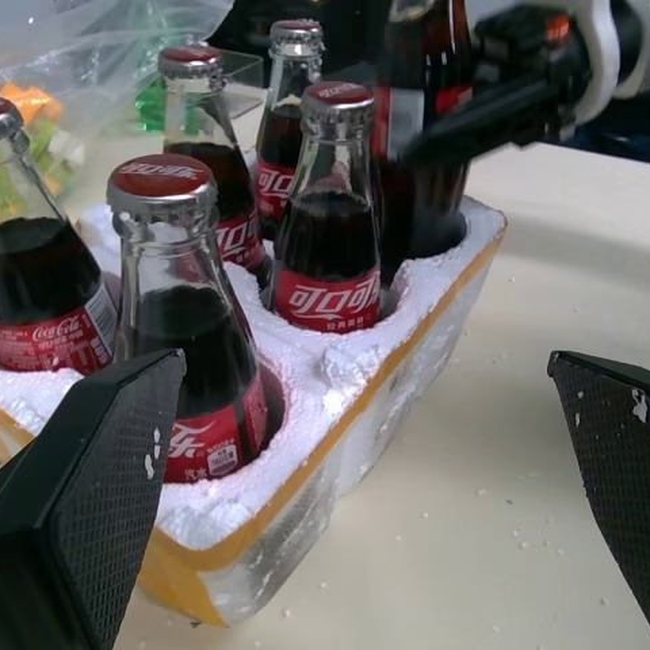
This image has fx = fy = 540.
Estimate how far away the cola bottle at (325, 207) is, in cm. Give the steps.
Physical size: about 9.8 cm
Edges: (325, 81), (325, 331)
Size in pixels = 331 - 81 = 250 px
Depth = focal length * physical size / size in pixels = 540 * 9.8 / 250 = 21.2 cm
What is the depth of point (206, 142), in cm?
24.3
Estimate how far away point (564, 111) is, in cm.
22.3
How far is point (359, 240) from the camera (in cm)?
21.5
